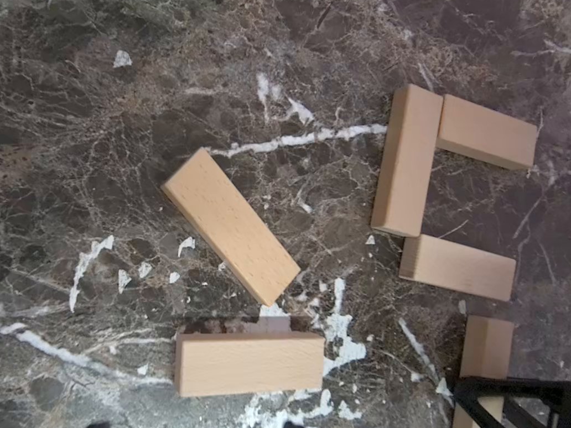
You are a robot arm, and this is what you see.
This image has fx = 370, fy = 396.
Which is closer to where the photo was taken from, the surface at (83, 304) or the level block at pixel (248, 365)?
the surface at (83, 304)
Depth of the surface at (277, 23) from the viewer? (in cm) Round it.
roughly 24 cm
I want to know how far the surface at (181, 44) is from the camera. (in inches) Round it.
roughly 8 in
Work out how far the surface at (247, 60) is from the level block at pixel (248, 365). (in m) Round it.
roughly 0.17 m
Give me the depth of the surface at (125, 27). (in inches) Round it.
roughly 8 in
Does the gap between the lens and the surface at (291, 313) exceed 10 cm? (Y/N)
Y
